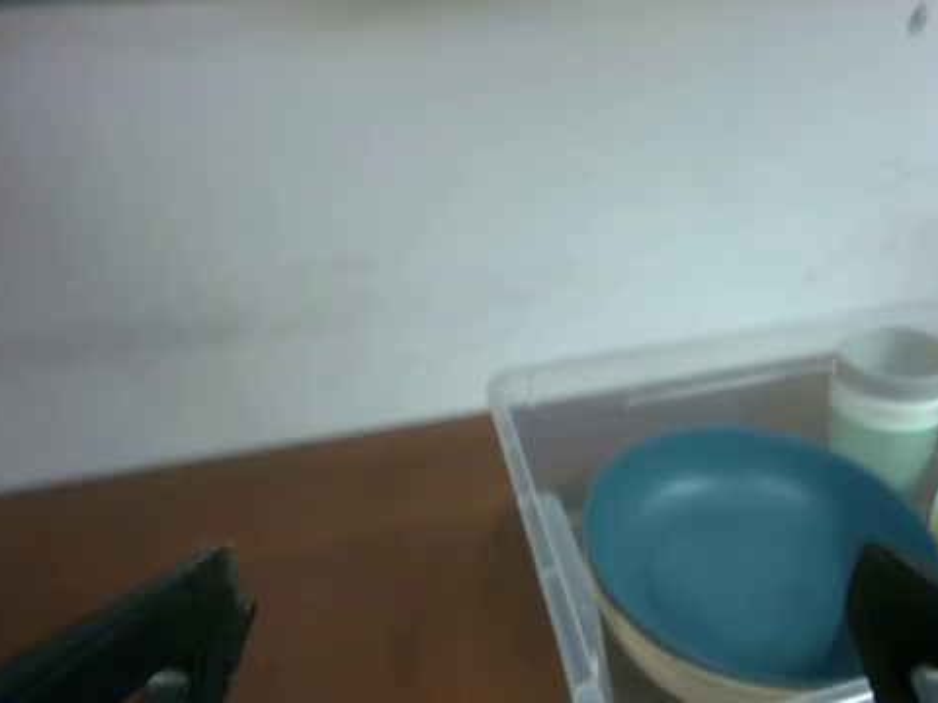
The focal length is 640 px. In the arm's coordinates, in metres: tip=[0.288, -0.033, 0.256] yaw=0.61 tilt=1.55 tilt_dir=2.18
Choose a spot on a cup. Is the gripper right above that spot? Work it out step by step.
Cup: pixel (895, 364)
Where the gripper would land: below the picture
Error right in the picture ~ 0.232 m
Error up in the picture ~ 0.321 m
Picture right, in the arm's axes = (cos(yaw), sin(yaw)) = (cos(0.61), sin(0.61)) = (0.820, 0.573)
Picture up, in the arm's axes = (-sin(yaw), cos(yaw)) = (-0.573, 0.820)
Move = error right * picture right + error up * picture up = 0.232 * (0.820, 0.573) + 0.321 * (-0.573, 0.820) = (0.006, 0.396) m
Goal = tip + move = (0.288, -0.033) + (0.006, 0.396) = (0.294, 0.363) m
Length of the move = sqrt(0.006**2 + 0.396**2) = 0.396 m
Lined up (within 0.02 m)? 0.396 >= 0.02, so no
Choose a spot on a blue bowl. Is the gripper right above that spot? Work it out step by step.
Blue bowl: pixel (735, 516)
Where the gripper would land: below the picture
Error right in the picture ~ 0.112 m
Error up in the picture ~ 0.269 m
Picture right, in the arm's axes = (cos(yaw), sin(yaw)) = (cos(0.61), sin(0.61)) = (0.820, 0.573)
Picture up, in the arm's axes = (-sin(yaw), cos(yaw)) = (-0.573, 0.820)
Move = error right * picture right + error up * picture up = 0.112 * (0.820, 0.573) + 0.269 * (-0.573, 0.820) = (-0.062, 0.285) m
Goal = tip + move = (0.288, -0.033) + (-0.062, 0.285) = (0.226, 0.252) m
Length of the move = sqrt((-0.062)**2 + 0.285**2) = 0.292 m
Lined up (within 0.02 m)? 0.292 >= 0.02, so no
